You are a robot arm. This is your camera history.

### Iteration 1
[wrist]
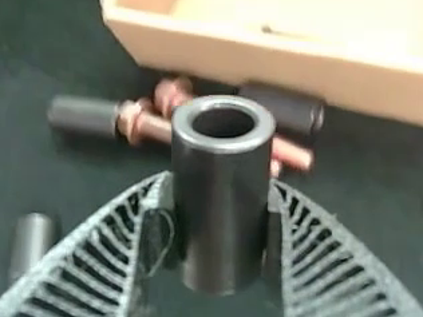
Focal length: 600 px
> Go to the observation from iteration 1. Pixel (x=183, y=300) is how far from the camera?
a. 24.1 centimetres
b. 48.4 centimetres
a. 24.1 centimetres

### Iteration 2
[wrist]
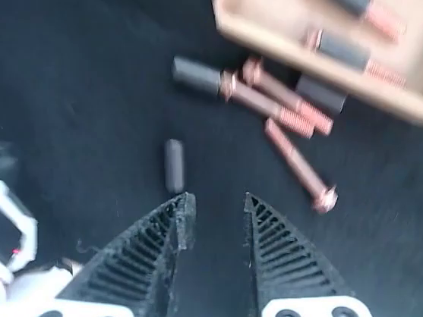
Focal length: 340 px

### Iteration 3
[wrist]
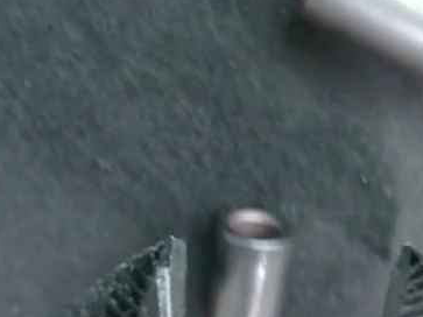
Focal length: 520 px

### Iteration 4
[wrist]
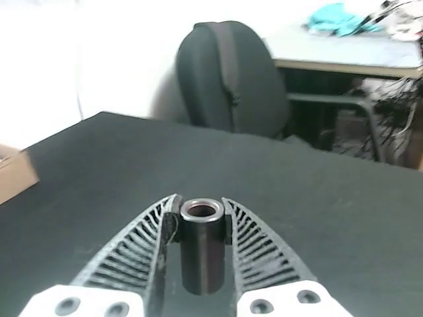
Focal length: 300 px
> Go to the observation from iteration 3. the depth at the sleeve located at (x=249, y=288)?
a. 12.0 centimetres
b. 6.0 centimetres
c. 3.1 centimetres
a. 12.0 centimetres
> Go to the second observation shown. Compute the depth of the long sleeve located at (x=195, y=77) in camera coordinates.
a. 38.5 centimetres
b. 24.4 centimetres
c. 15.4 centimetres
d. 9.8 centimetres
b. 24.4 centimetres
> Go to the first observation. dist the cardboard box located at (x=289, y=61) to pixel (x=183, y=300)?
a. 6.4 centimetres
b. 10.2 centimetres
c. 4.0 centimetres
b. 10.2 centimetres
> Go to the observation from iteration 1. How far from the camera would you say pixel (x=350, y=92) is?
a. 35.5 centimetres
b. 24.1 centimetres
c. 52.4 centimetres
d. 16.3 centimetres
b. 24.1 centimetres
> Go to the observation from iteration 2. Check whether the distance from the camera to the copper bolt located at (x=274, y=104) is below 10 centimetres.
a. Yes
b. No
b. No
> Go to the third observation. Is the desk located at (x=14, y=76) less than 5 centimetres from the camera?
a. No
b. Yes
a. No
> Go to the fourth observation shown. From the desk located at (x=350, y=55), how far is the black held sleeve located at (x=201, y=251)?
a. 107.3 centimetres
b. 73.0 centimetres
a. 107.3 centimetres
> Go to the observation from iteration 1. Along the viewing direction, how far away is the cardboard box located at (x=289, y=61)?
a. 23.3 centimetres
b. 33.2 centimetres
a. 23.3 centimetres
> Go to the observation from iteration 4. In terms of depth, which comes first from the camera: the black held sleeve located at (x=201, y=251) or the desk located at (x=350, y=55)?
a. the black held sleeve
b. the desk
a. the black held sleeve
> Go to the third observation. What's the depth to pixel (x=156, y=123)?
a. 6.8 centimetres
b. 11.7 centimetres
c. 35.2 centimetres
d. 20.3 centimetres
b. 11.7 centimetres
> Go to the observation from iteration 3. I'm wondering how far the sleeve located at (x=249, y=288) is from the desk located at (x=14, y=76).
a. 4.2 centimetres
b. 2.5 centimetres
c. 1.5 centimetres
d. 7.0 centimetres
d. 7.0 centimetres
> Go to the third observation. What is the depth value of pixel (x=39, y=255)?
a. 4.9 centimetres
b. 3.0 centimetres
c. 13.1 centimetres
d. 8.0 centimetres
c. 13.1 centimetres
